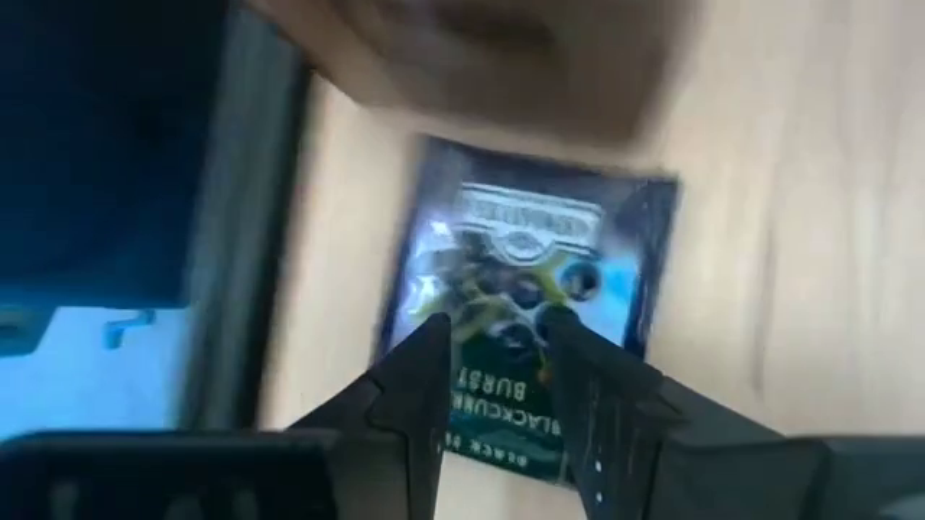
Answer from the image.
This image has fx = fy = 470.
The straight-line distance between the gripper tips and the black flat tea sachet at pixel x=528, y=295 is 11 millimeters.
